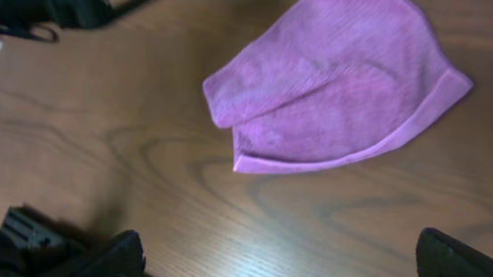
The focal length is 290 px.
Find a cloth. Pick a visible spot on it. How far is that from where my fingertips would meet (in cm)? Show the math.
Where the fingertips would meet: at (274, 251), depth ≈ 9.5 cm
Cloth: at (334, 89), depth ≈ 37.1 cm
Ahead = object depth − fingertip depth = 37.1 − 9.5 = 27.6 cm
Right of the fingertips ≈ 7.6 cm
Down from the fingertips ≈ -10.8 cm
Distance = √(ahead² + right² + down²) = √(27.6² + 7.6² + (-10.8)²) = 30.6 cm
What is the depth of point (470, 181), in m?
0.293
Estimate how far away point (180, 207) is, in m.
0.410
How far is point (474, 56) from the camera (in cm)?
32.0
